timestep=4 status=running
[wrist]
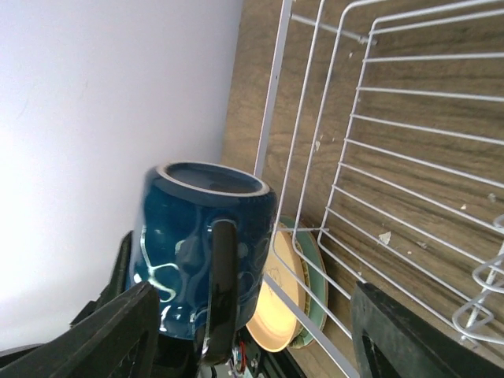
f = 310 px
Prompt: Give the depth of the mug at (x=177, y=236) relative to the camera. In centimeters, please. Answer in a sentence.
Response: It's 15.8 centimetres away.

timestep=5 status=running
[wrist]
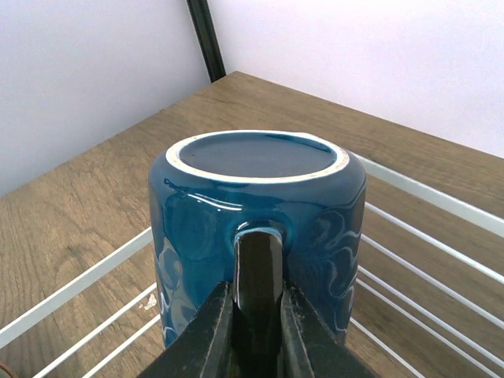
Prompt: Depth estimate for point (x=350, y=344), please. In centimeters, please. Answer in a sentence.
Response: The depth is 23.1 centimetres.

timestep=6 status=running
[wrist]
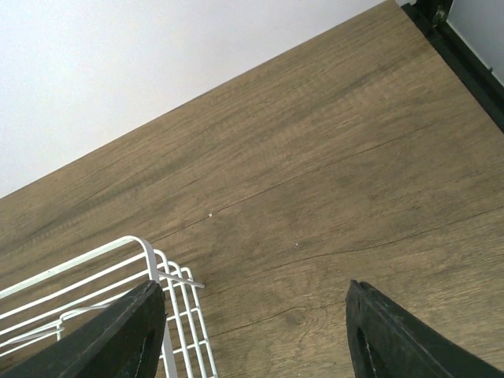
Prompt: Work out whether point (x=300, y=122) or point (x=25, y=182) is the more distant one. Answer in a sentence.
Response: Point (x=25, y=182), it's more distant.

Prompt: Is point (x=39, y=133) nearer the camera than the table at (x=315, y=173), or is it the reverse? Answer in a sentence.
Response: The nearer one is the table at (x=315, y=173).

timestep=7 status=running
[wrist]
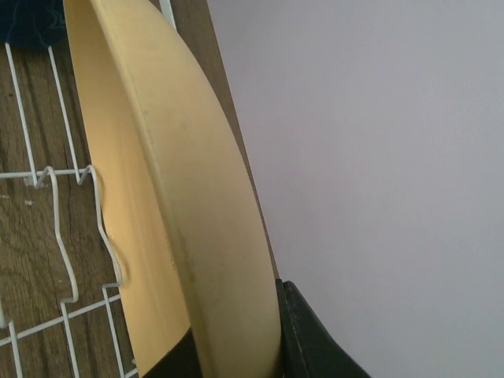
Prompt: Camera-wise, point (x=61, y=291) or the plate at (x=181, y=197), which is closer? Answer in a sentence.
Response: The plate at (x=181, y=197) is the nearer one.

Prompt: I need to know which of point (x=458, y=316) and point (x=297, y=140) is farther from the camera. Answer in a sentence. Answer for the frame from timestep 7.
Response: Point (x=297, y=140) sits farther back.

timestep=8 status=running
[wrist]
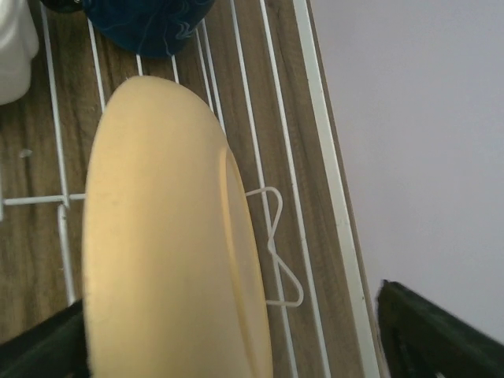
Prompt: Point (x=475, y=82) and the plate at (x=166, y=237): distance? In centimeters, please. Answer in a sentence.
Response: I'd say 36.8 centimetres.

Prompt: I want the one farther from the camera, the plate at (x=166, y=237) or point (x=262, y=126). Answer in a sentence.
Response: Point (x=262, y=126), it's more distant.

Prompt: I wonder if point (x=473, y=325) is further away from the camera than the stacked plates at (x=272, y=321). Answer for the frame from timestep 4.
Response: no

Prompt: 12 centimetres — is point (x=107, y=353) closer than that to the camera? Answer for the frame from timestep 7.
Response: no

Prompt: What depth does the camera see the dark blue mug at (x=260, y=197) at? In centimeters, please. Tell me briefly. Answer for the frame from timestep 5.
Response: 9.1 centimetres from the camera.

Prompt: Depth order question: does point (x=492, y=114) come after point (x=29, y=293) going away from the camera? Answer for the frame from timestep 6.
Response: no

